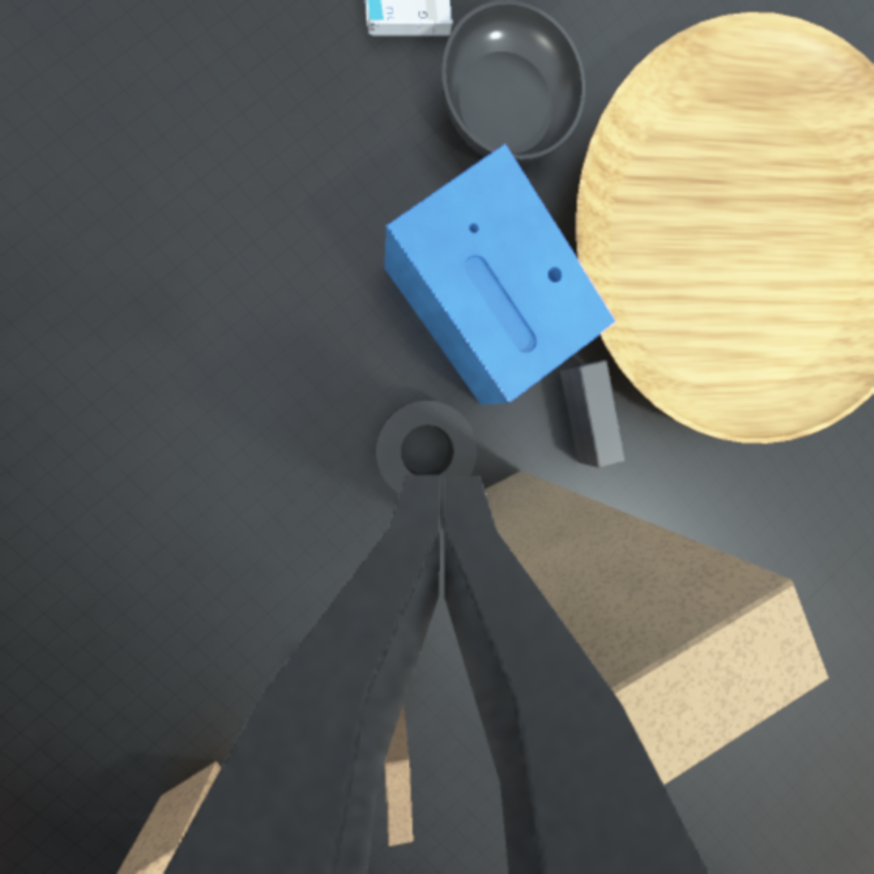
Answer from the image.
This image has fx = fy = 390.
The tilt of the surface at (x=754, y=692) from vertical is 90°.
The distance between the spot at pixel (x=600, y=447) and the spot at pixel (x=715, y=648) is 16 cm.
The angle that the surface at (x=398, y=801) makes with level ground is 0°.
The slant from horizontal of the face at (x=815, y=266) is 0°.
